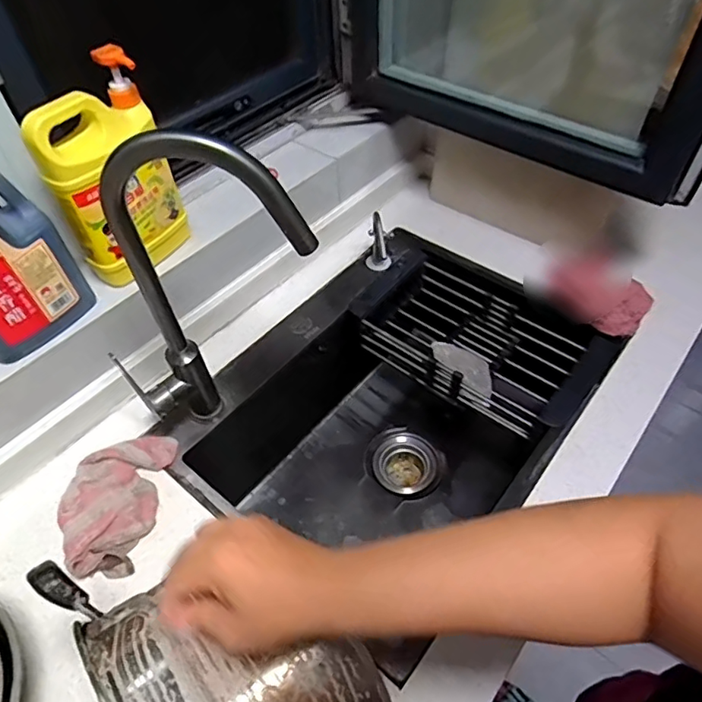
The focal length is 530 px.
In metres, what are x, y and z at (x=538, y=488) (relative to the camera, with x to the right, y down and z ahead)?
(0.226, 0.167, 0.643)

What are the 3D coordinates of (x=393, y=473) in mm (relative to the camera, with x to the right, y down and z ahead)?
(75, 216, 936)

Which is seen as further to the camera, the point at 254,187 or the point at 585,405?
the point at 585,405

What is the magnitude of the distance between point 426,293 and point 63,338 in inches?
22.98

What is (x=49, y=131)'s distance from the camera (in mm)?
562

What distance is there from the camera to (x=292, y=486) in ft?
2.852

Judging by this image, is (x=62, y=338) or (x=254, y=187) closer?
(x=254, y=187)

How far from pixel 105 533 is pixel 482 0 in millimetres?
940

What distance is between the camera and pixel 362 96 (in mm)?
900

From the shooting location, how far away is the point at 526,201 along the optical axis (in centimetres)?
93.8

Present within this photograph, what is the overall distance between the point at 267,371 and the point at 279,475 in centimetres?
20.0

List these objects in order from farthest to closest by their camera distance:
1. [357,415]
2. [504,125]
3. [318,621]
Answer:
[357,415], [504,125], [318,621]

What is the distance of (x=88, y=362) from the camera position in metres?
0.706

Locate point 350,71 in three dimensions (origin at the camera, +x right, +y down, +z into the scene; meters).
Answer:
(-0.001, -0.500, 0.950)

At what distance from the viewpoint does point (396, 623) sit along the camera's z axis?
31.8 cm

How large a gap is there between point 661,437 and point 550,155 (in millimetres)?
928

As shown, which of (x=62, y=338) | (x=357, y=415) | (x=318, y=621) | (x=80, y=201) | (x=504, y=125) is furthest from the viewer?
(x=357, y=415)

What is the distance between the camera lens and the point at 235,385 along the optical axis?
30.29 inches

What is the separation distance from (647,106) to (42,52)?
91.1 cm

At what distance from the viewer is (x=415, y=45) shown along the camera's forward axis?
87.9 cm

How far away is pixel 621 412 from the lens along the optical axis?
0.713 m

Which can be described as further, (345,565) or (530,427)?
(530,427)

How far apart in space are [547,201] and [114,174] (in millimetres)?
712
